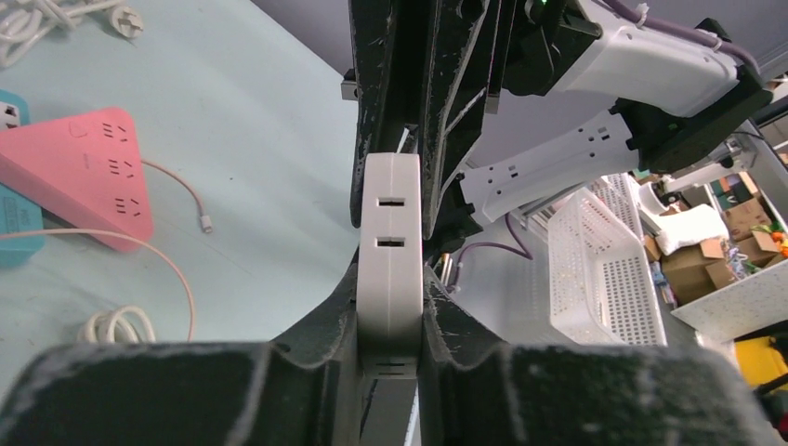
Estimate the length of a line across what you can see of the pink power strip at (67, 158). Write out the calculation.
Physical span ≈ 10.0 cm
Opposite edges: (60, 119), (81, 227)
Span in pixels = √((81 − 60)² + (227 − 119)²) = 110 px
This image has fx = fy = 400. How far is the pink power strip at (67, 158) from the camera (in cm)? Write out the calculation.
Depth = focal length × physical span ÷ span in pixels = 400 × 10.0 ÷ 110 = 36.4 cm
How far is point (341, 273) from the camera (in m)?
0.531
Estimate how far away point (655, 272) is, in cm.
324.9
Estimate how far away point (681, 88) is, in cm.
34.3
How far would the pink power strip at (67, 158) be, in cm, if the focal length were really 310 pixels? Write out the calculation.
Depth = focal length × physical span ÷ span in pixels = 310 × 10.0 ÷ 110 = 28.2 cm
